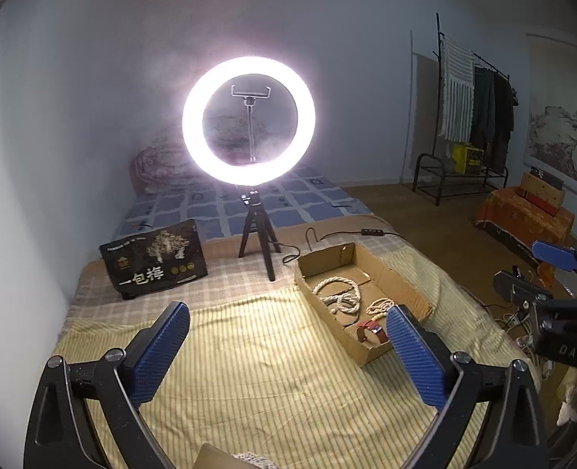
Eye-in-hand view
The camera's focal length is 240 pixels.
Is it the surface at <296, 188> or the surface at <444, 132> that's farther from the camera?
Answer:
The surface at <444, 132>.
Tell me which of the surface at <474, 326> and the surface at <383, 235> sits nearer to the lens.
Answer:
The surface at <474, 326>.
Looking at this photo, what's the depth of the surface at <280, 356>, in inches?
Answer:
About 14.7 in.
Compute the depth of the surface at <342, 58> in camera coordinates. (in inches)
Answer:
About 58.2 in.
